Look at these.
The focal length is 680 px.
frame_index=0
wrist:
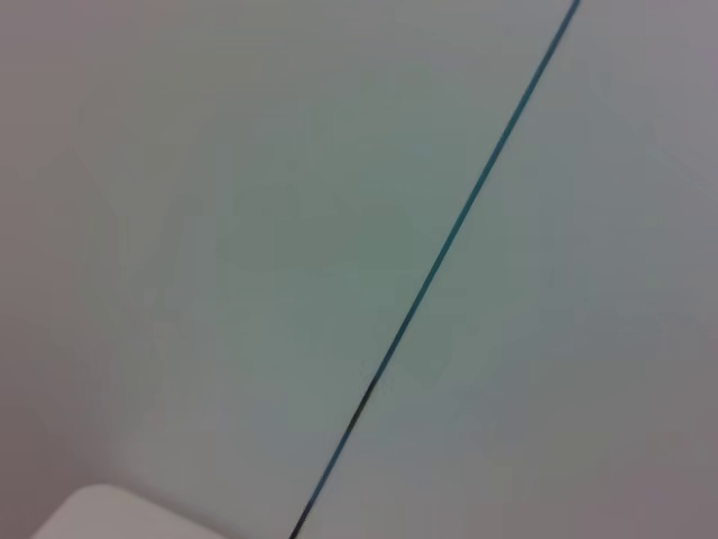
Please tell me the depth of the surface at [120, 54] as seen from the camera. ~15.7 in.
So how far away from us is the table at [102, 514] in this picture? ~17.3 in.
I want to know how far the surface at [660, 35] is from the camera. ~15.0 in.
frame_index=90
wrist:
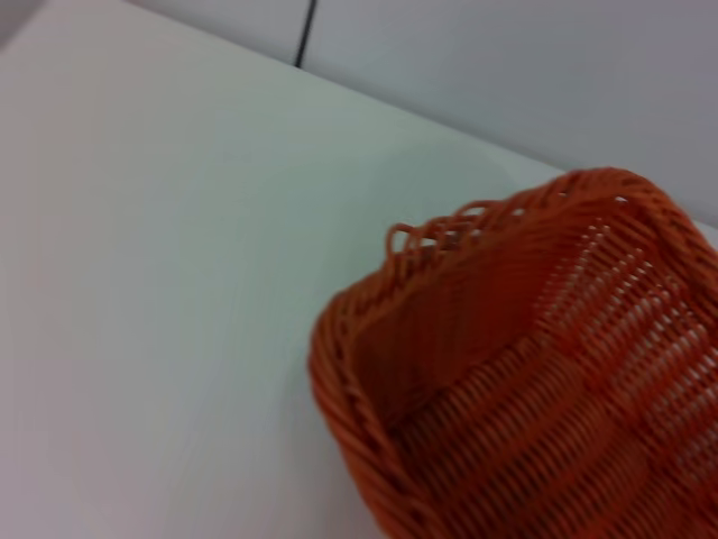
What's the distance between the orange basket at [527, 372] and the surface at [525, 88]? ~6.9 in.
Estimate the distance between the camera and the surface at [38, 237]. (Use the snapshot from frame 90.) ~12.2 in.
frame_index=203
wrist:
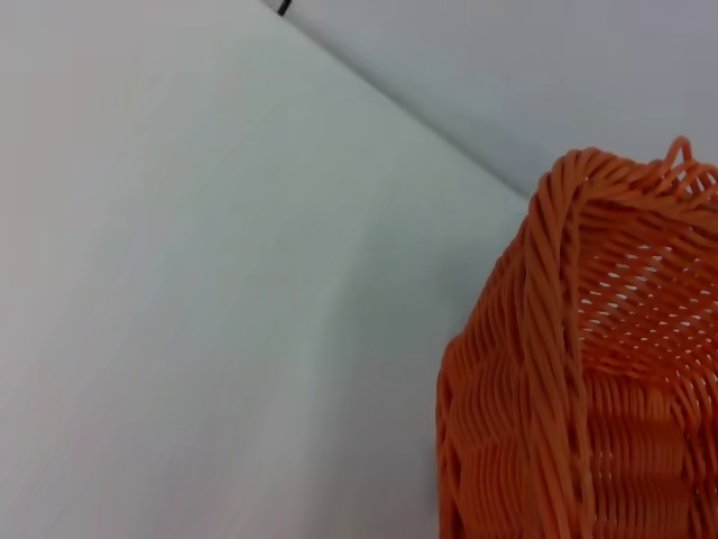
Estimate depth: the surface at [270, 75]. ~15.1 in.
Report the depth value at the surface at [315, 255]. ~13.7 in.
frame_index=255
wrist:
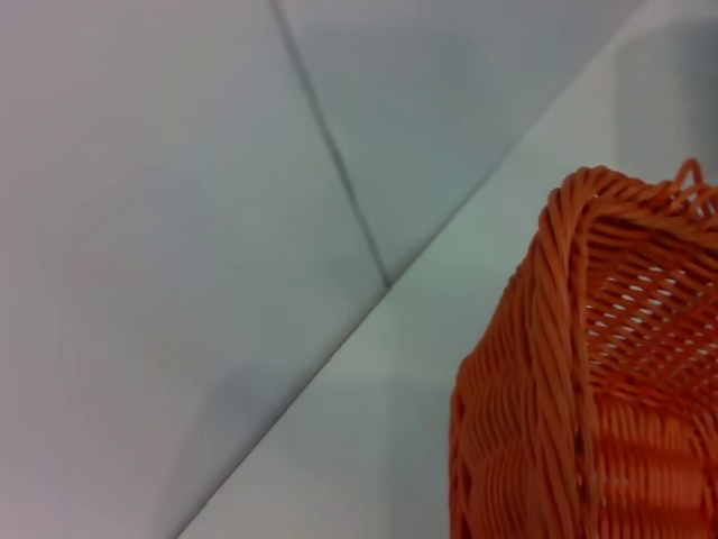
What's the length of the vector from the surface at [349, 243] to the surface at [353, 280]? ~1.4 in.
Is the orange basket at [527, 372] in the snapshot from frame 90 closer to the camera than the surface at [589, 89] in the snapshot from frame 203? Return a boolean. True
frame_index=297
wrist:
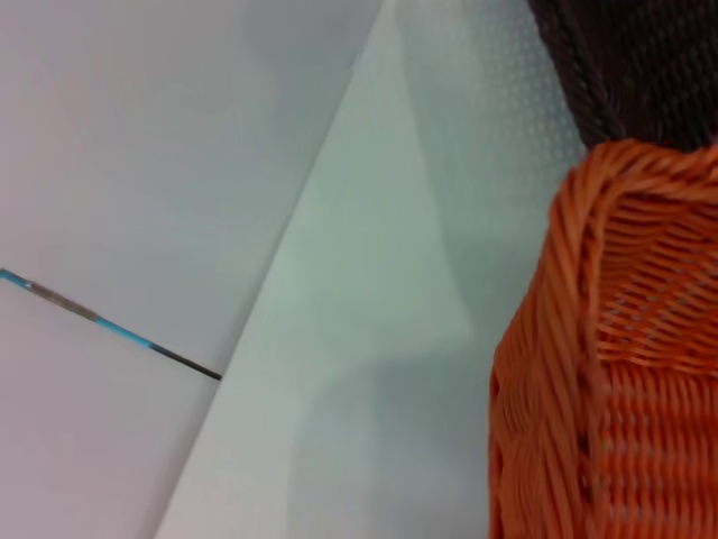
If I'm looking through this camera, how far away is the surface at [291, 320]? ~16.4 in.
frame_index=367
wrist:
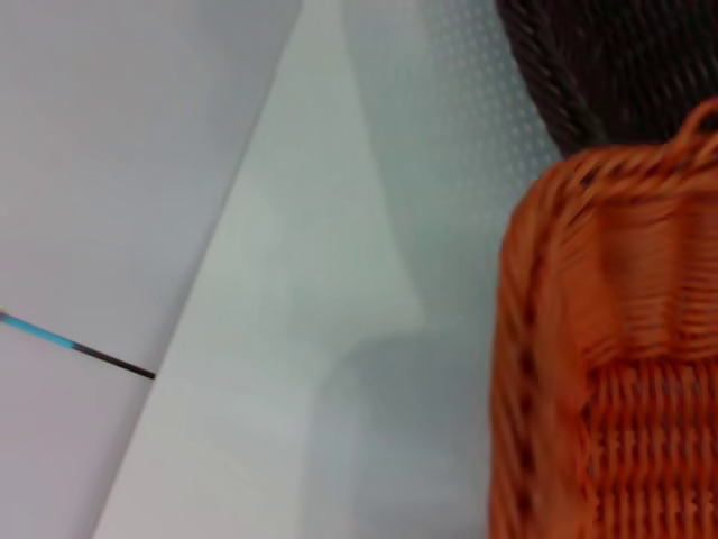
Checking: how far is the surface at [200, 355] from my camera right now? ~14.9 in.
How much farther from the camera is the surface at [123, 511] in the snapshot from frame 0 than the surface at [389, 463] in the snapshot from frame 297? 3.7 in.
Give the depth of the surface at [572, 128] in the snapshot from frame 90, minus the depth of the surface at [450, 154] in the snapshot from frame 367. 2.2 in.
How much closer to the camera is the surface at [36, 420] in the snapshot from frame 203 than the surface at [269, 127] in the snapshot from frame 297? 7.3 in.
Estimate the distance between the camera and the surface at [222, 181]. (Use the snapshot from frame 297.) ~16.2 in.
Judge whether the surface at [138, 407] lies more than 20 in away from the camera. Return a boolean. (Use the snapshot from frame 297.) False
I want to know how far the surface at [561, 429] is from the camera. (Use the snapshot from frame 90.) ~12.4 in.
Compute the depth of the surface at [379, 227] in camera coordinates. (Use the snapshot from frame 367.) ~14.5 in.
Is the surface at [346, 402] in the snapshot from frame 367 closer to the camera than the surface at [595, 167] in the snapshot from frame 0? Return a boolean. True
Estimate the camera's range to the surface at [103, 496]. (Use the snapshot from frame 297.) ~14.8 in.
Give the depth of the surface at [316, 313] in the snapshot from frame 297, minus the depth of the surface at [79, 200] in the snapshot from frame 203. 4.6 in.
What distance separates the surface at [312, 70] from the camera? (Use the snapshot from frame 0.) ~15.6 in.
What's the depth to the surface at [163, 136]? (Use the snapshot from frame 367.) ~15.0 in.
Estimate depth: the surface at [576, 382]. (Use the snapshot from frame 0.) ~17.0 in.
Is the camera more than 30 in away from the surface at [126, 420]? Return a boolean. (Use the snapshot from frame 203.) False
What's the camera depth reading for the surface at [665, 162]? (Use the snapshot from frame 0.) ~15.6 in.
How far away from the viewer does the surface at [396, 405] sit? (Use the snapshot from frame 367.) ~12.8 in.
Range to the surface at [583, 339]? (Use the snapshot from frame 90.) ~13.1 in.
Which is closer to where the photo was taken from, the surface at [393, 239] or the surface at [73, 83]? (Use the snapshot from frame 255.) The surface at [73, 83].
